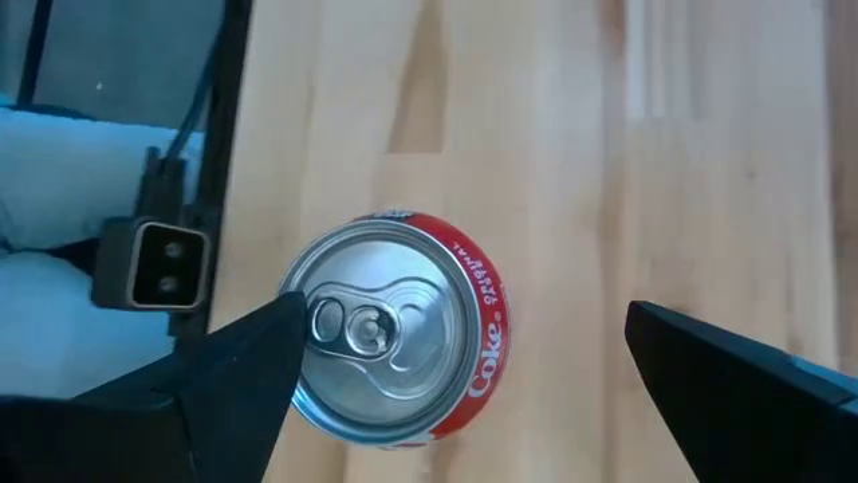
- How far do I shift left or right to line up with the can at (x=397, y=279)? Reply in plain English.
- Relative to the jaws, the side-to-side position of the can is 2.0 centimeters to the left.
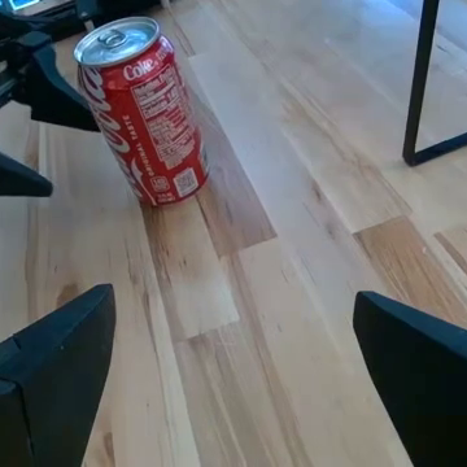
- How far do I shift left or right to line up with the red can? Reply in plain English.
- Relative to the jaws, the side-to-side position of the red can is 5.3 centimeters to the left.
